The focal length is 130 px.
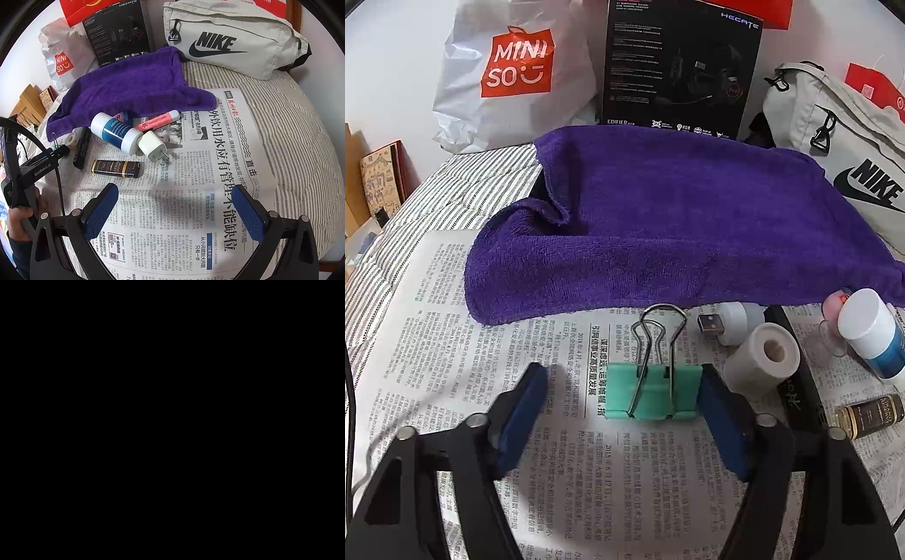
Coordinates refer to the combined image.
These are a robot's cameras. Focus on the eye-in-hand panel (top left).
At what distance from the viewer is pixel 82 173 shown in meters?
0.18

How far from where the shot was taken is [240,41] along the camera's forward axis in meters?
0.19

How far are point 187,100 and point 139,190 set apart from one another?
0.14 metres

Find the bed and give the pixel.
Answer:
(302,134)

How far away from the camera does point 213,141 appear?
178 millimetres

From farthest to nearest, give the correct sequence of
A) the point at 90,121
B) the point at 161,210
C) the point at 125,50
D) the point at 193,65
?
1. the point at 125,50
2. the point at 193,65
3. the point at 90,121
4. the point at 161,210

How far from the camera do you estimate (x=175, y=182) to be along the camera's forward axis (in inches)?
6.08

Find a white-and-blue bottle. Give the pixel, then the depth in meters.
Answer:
[116,134], 0.158 meters

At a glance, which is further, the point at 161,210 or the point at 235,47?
the point at 235,47

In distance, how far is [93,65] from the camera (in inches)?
14.43

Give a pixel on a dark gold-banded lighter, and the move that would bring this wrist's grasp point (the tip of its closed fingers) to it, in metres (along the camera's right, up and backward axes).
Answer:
(116, 169), offset (-0.079, 0.006, -0.034)

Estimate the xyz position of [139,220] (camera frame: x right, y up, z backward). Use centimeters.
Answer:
(-4.2, -8.6, -13.4)

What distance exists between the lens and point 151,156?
161mm

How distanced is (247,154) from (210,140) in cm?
5.6

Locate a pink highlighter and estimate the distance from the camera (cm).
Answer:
(157,123), 19.5 cm

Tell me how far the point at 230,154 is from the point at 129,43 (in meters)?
0.45

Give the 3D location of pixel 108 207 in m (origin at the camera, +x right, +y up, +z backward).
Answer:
(-0.051, -0.047, -0.085)

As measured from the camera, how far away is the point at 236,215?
12.6 cm

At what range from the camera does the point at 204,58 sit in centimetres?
27.5

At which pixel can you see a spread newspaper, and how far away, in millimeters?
(194, 215), 132 millimeters

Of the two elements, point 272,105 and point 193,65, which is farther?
point 193,65

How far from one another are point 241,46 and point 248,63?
0.147 feet

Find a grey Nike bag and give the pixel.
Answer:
(233, 39)
